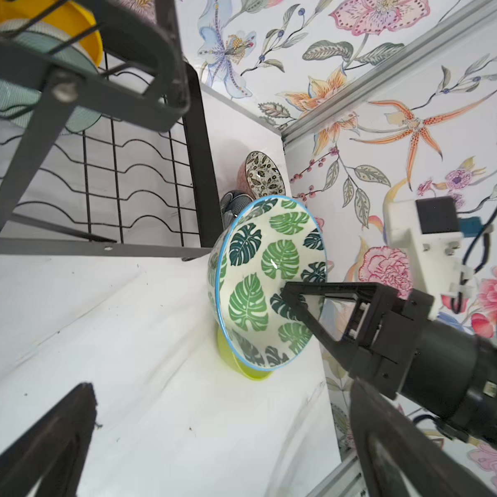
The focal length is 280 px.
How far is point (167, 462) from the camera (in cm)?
33.2
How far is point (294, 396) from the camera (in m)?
0.51
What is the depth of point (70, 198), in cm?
31.1
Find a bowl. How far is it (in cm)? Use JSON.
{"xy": [267, 251], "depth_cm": 25.9}
